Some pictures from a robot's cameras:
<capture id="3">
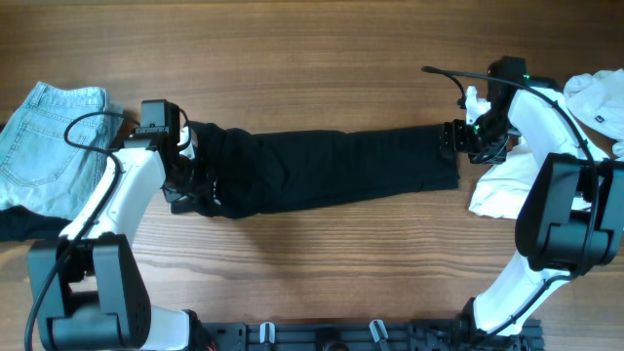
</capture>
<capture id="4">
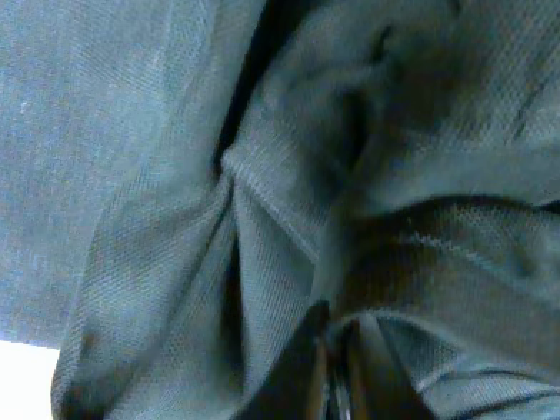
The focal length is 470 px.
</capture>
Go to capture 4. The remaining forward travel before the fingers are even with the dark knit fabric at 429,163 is 2 cm.
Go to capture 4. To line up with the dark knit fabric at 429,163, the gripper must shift right.
